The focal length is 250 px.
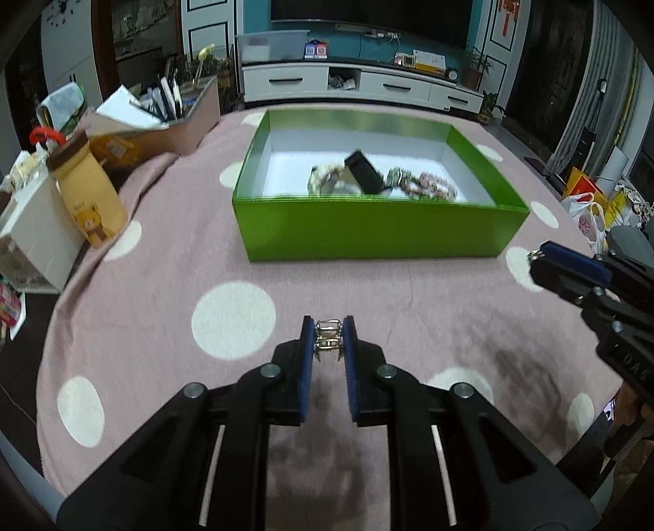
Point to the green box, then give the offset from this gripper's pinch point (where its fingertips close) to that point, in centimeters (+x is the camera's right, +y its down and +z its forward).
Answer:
(375,228), offset (3.9, -5.8, 6.5)

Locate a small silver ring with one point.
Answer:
(328, 340)

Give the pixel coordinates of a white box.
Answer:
[28, 237]

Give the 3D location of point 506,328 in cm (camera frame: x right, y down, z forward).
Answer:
(17.1, 6.7, 18.8)

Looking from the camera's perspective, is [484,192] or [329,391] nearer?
[329,391]

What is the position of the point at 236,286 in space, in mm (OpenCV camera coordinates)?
(-77, 24, 205)

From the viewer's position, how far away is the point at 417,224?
194 mm

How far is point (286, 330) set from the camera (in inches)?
7.26

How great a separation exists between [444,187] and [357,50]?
1.984m

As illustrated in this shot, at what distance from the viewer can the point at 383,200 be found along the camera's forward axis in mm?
172

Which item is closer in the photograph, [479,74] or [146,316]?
[146,316]

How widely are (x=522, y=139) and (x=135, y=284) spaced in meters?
3.119

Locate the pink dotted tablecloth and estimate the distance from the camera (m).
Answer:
[163,265], 0.212 m

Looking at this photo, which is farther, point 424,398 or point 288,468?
point 288,468

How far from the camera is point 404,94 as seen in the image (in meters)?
1.584

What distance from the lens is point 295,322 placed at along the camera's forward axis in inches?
7.44

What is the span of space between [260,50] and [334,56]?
612 millimetres

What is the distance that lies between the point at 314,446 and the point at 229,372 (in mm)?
80

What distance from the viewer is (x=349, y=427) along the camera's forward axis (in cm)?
14.1

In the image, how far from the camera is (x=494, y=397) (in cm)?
14.9

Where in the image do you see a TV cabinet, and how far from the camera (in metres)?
(359, 83), 1.496 metres

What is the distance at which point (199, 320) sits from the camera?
183 millimetres

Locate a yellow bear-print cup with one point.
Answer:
(88, 200)
